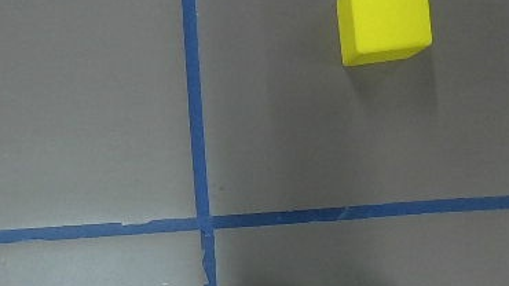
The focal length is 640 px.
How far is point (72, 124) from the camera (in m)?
0.48
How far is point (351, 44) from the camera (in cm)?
44.5
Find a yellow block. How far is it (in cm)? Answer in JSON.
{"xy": [384, 19], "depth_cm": 42.8}
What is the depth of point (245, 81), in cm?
47.5
